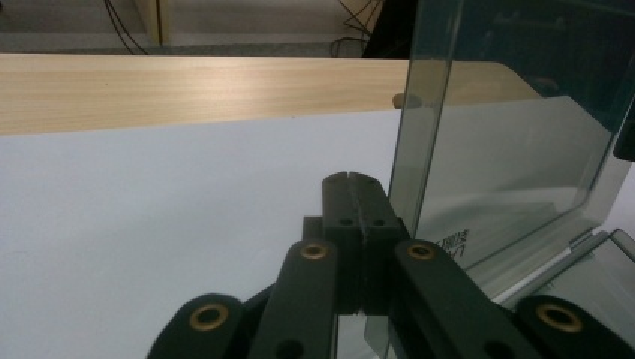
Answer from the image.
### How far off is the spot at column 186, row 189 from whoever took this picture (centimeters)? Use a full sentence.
The spot at column 186, row 189 sits 17.5 cm from the camera.

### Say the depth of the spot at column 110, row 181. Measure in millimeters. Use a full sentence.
The spot at column 110, row 181 has a depth from the camera of 165 mm.

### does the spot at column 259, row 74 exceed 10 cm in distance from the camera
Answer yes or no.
Yes.

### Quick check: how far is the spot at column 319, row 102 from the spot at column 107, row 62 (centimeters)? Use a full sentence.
distance from the spot at column 319, row 102 to the spot at column 107, row 62 is roughly 17.1 cm

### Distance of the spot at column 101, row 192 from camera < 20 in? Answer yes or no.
Yes.

